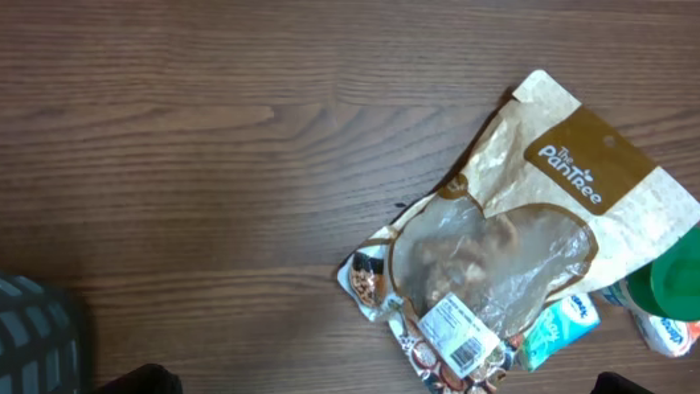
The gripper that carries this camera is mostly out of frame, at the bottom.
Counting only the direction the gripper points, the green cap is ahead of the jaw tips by 17 centimetres.
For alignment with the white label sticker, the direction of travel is right.
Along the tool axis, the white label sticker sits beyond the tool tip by 16 centimetres.
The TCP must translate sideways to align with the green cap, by 20 centimetres right.
